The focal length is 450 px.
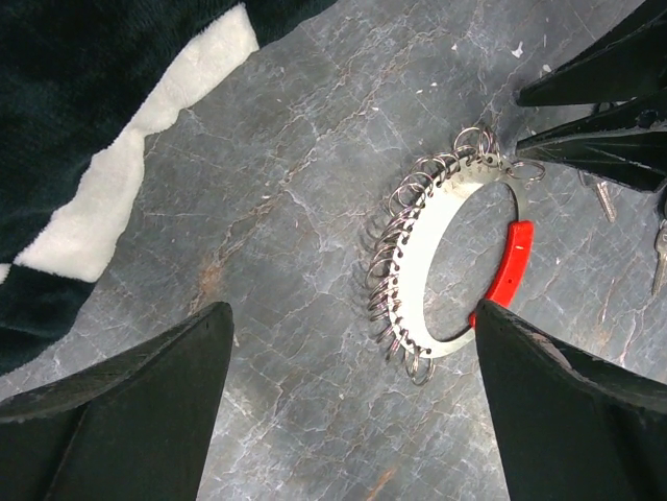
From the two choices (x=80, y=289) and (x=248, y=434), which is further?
(x=248, y=434)

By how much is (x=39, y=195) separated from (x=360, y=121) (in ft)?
0.52

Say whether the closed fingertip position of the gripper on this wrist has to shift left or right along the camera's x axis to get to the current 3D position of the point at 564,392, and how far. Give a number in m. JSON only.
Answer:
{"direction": "right", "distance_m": 0.037}

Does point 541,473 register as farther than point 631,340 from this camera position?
No

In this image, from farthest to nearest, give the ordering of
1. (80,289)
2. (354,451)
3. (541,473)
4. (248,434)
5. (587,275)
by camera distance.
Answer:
(587,275) → (354,451) → (248,434) → (80,289) → (541,473)

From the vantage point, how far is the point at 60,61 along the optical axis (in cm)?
11.8

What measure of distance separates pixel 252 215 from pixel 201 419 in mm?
136

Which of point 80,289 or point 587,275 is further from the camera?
point 587,275

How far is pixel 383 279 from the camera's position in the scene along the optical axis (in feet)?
0.88

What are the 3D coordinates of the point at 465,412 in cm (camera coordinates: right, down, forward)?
(8.8, 10.8, 29.6)

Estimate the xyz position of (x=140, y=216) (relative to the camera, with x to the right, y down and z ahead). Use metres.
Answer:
(-0.095, -0.017, 0.225)

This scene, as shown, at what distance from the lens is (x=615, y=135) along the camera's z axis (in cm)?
22.0

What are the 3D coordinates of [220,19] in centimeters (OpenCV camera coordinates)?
(-4.5, -9.3, 18.3)

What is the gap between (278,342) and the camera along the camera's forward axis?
25.3cm

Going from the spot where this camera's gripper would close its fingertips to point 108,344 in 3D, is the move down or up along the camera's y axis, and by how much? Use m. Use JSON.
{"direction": "down", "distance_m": 0.028}

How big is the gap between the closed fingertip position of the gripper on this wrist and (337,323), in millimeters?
115

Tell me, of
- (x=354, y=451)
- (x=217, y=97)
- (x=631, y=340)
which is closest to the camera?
(x=217, y=97)

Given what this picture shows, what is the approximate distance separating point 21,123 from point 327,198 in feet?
0.49

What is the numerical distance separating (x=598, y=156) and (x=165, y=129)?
23.2cm

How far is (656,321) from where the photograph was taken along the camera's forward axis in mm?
340

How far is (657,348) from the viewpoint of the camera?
1.129 ft

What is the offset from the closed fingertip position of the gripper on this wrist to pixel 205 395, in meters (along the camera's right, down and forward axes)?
(-0.040, 0.020, -0.027)

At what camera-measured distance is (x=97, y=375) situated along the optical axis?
0.09 metres

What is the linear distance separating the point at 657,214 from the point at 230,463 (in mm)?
345

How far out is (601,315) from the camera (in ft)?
1.06

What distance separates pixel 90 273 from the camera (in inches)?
8.18
